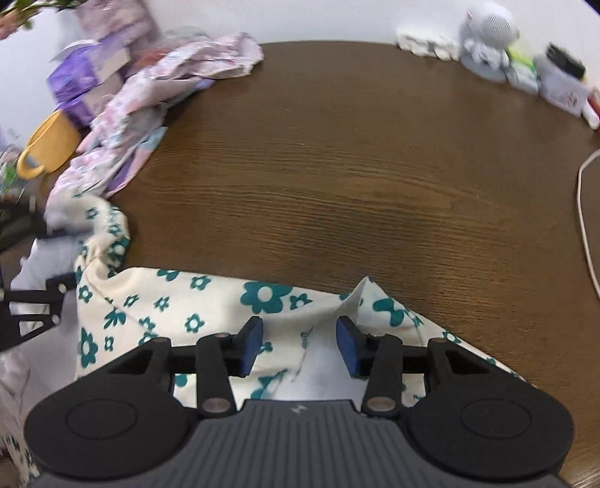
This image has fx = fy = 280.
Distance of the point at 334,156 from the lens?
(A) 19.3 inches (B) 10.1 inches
B
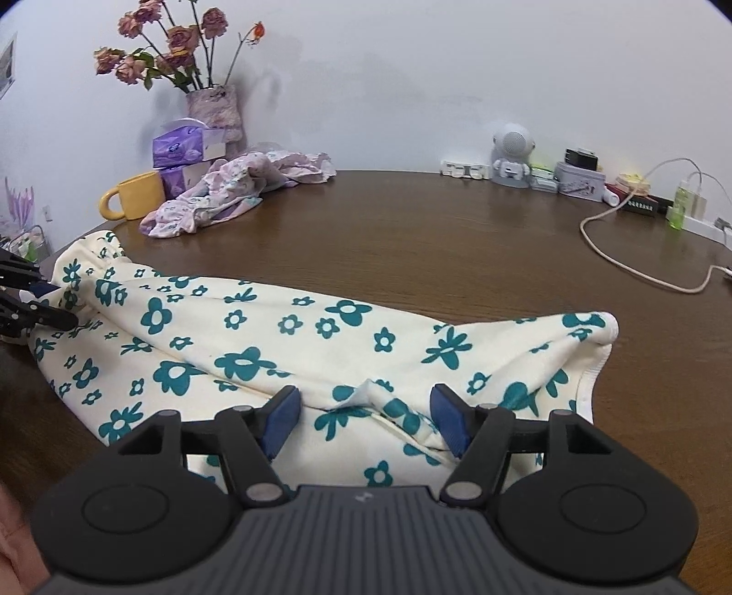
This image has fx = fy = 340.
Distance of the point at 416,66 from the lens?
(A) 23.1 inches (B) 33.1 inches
A
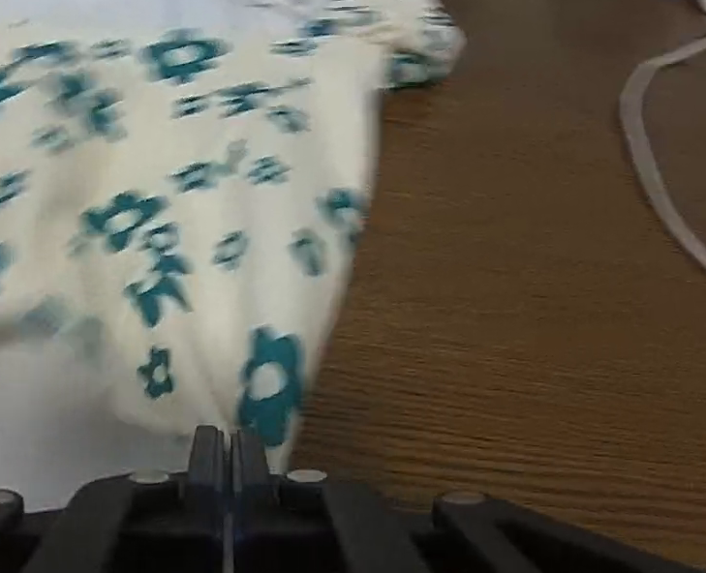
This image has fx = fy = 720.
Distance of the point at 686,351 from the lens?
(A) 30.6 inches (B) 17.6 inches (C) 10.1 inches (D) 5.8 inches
C
